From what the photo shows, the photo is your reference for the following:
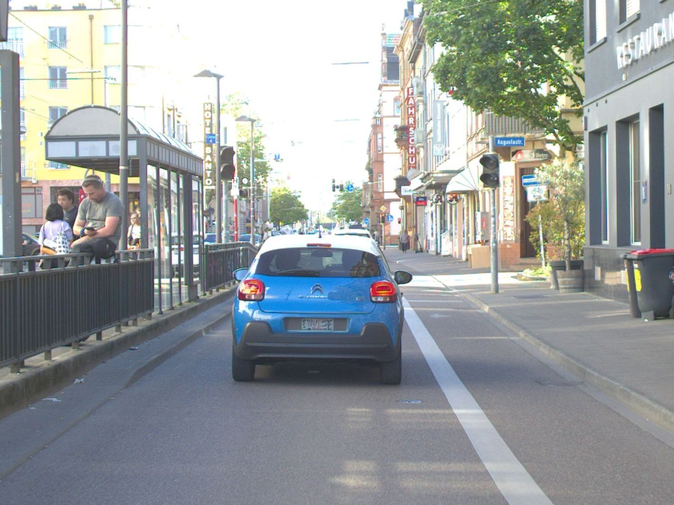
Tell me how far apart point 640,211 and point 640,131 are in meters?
1.48

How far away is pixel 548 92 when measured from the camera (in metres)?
45.3

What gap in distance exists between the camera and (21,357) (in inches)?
524

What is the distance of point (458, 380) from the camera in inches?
642

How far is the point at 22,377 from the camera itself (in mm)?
12968

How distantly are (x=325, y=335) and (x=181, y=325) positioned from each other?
663 cm

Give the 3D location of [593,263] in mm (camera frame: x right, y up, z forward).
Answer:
(5451, -238, 34430)

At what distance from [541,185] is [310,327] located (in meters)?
31.5

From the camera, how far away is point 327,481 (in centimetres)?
1003

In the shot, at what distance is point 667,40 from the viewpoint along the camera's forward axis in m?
26.6

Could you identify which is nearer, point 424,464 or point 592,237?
point 424,464

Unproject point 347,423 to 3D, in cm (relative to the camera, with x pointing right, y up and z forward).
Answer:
(9, -134, 1284)

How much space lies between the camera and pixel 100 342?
16.5m

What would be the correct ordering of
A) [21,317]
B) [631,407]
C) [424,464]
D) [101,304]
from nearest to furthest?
[424,464], [21,317], [631,407], [101,304]

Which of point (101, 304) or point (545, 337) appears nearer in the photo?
point (101, 304)

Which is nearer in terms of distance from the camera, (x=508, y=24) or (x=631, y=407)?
(x=631, y=407)

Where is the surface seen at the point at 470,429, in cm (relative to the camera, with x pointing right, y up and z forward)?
(104, -137, 1264)

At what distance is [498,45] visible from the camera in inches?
1770

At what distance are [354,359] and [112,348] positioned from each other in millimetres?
2754

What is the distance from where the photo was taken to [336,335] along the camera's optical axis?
15.4m

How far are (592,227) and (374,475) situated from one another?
97.2ft

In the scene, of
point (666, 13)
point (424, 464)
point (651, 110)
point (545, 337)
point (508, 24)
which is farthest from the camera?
point (508, 24)

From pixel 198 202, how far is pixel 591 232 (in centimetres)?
1453
